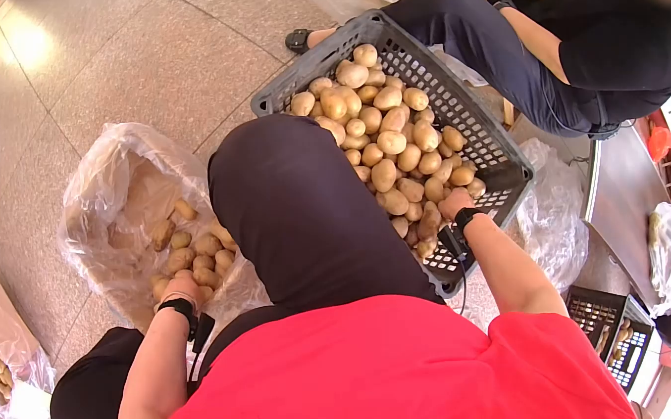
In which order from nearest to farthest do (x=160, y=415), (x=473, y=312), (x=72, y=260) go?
(x=160, y=415) < (x=72, y=260) < (x=473, y=312)

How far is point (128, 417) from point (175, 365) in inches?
4.10

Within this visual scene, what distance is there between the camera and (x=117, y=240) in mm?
628

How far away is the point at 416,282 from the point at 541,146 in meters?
0.755

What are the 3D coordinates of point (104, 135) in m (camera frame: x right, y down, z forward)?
(-0.481, -0.170, 0.494)

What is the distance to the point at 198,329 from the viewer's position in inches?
17.24

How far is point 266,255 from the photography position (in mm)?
303

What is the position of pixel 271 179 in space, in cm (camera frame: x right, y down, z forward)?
(-5.5, -2.6, 25.9)

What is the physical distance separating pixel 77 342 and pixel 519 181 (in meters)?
1.272

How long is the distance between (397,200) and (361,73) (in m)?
0.272

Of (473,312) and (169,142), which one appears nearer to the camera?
(169,142)

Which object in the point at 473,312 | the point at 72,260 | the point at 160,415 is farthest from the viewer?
the point at 473,312

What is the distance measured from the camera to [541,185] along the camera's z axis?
2.711 ft

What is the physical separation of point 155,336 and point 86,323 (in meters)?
0.565

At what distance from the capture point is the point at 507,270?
36.9cm

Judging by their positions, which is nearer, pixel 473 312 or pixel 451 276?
pixel 451 276

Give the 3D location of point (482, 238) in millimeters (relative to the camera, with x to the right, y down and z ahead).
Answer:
(236, 42, 447)

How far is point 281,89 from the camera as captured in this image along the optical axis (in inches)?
19.73

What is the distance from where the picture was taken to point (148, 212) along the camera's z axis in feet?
2.166

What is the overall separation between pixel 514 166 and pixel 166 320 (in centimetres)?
72.4

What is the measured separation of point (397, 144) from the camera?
1.918ft

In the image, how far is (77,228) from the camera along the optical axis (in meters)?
0.470

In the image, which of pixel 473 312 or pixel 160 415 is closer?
pixel 160 415
